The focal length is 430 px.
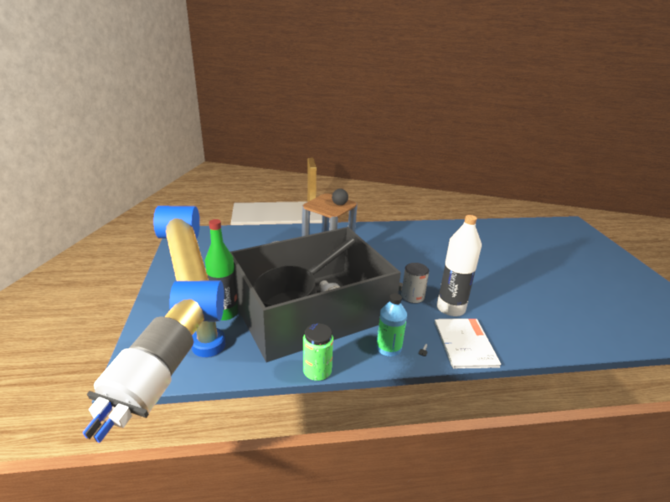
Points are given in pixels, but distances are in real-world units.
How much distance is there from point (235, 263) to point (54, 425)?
150.0cm

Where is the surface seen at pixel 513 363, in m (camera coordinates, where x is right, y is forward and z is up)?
(0.474, 1.148, -0.299)

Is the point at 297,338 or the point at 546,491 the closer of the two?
the point at 546,491

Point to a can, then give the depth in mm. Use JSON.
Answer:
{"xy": [414, 282], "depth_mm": 1314}

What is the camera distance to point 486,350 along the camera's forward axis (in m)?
1.172

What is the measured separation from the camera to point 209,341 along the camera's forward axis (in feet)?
3.673

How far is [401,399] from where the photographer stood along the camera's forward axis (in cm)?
220.1

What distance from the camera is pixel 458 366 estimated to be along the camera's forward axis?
44.29 inches

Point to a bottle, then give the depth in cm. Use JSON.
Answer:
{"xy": [222, 269], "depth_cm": 116.7}

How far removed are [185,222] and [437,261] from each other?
1.002m

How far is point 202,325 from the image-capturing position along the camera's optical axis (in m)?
1.088

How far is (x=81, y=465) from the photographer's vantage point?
2.081 ft

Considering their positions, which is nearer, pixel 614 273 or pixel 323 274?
pixel 323 274

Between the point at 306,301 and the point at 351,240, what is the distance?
269 millimetres

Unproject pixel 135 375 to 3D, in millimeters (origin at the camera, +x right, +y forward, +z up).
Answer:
(-257, 557, -160)

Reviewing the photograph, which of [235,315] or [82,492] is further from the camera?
[235,315]

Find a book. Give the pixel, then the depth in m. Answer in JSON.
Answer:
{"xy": [466, 344], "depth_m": 1.189}

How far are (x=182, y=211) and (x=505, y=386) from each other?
6.725 feet

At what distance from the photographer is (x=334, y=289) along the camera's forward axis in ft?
3.654

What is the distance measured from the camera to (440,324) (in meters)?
1.258
